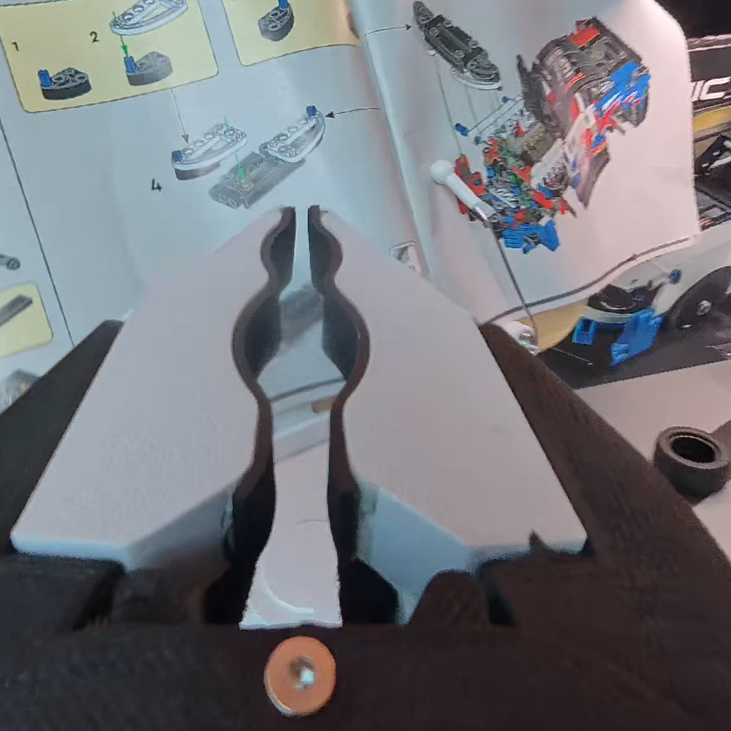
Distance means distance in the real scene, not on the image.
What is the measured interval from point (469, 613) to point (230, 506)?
28 millimetres

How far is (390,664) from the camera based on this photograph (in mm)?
56

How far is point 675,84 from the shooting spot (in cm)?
37.6

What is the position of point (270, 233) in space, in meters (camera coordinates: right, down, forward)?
(-0.019, -0.027, 0.116)

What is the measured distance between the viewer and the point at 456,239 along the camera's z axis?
27.5 centimetres

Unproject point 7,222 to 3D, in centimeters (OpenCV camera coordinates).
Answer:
(-12.4, -5.0, 18.9)

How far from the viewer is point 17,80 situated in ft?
0.61

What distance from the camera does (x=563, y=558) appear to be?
0.230 ft

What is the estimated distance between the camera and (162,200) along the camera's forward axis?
0.697ft

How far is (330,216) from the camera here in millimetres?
124

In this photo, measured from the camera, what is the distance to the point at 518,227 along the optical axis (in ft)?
0.96

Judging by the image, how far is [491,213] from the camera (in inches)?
11.23

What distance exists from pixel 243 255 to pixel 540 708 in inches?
3.21

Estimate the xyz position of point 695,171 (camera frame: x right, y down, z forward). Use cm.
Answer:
(23.5, -14.5, 43.8)
